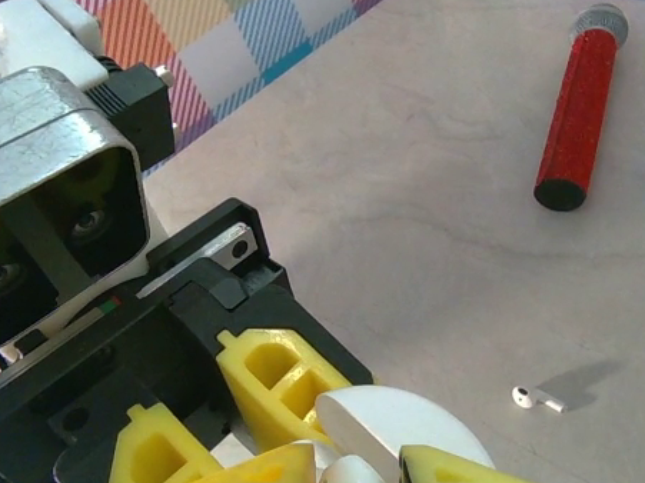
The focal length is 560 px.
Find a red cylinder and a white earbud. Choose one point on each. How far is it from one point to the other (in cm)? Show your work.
Red cylinder: pixel (564, 176), depth ≈ 42.2 cm
White earbud: pixel (525, 397), depth ≈ 35.4 cm
Offset in the image plane ≈ 15.9 cm
Depth offset = 42.2 - 35.4 = 6.8 cm
Straight-line distance = √(offset in the image plane² + depth offset²) = √(15.9² + 6.8²) = 17.3 cm
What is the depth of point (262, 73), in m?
0.77
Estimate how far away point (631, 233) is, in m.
0.41
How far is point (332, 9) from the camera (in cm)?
79.1
